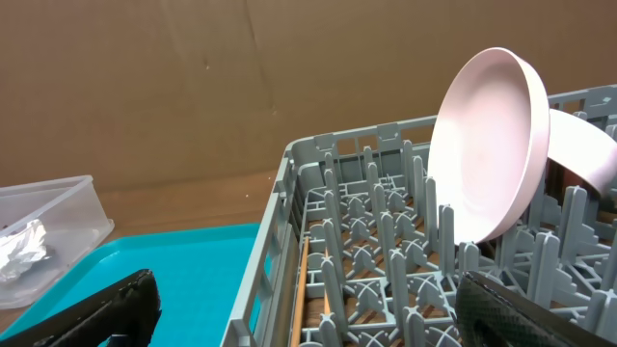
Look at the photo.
Need to know if the point at (271, 138) is further from the camera than the point at (465, 325).
Yes

Estimate the distance that separates the point at (299, 277) and the point at (465, 325). Roughly is fine.
~211 mm

Camera distance of the point at (299, 277)? Roughly is fine.
Roughly 289 mm.

Tell me how far into the scene the point at (34, 118) sits, measured from the camera. Roughly is fine.
The camera is 546 mm from the point at (34, 118).

